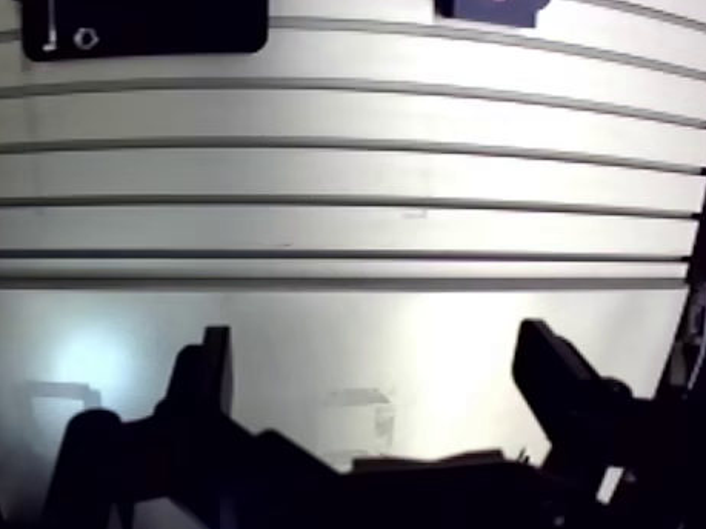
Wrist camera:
From the viewpoint of this photo, the flat black tray at (162,14) is 16.3 inches away.
The scene depth at the slotted table at (317,174) is 19.5 inches.
In camera coordinates, the surface at (471,26) has a depth of 18.3 inches.
Between the slotted table at (317,174) and the surface at (69,272), the distance is 9.5 inches.
In the comparison between the surface at (392,226) and the surface at (388,451), the closer to the camera is the surface at (392,226).
Straight-line distance, the flat black tray at (162,14) to the surface at (392,226): 10.5 inches.
The surface at (69,272) lies at roughly 19.5 inches from the camera.
The actual distance between the surface at (93,374) and the surface at (349,360) is close to 9.9 inches.
